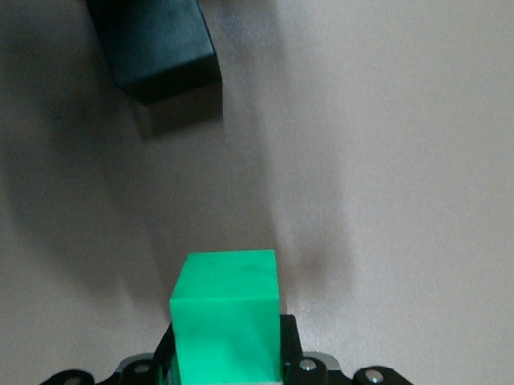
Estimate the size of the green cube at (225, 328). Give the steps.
True size ≈ 5.0 cm
Opposite edges: (223, 252), (227, 383)
Size in pixels = sqrt((227 - 223)^2 + (383 - 252)^2) = 131 px
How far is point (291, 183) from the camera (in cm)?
16.4
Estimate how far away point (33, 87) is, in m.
0.156
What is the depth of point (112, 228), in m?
0.161
